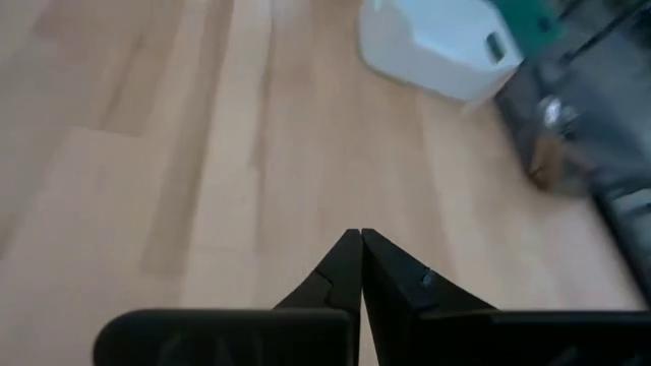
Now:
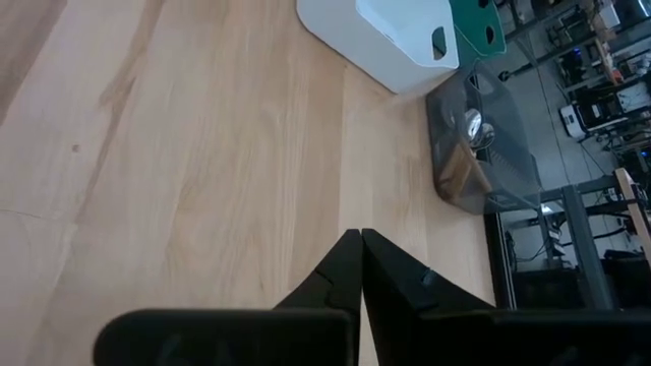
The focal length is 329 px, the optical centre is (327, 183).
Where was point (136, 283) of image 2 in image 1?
hidden
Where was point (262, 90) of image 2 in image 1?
[354, 128]
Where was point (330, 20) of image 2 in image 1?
[394, 57]
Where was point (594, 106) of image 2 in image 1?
out of view
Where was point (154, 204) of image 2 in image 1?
[302, 232]
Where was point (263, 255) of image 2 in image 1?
hidden
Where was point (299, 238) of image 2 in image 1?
[416, 244]
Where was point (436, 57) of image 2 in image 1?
[496, 60]
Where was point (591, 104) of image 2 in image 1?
out of view
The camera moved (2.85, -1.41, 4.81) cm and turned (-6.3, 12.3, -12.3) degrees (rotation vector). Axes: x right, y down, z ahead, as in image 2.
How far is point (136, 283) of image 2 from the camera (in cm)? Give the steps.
Match in image 1: hidden, so can't triangulate
Estimated depth ≈ 18.6 cm
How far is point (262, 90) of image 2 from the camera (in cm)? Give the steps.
Match in image 1: (354, 128)
Lens distortion: small
Without the rotation = (354, 128) rotated by (6.3, -12.3, 12.3) degrees = (299, 90)
Shift in x = 299 − 262 = 37 px
Pixels from centre = 299 − 327 = -28 px
Depth = (focal length × move right − pixels from centre × move ahead) / shift = (329 × 2.85 − (-28) × 4.81) / 37 = (937.65 − (-134.68)) / 37 = 1072.33 / 37 = 29.0 cm
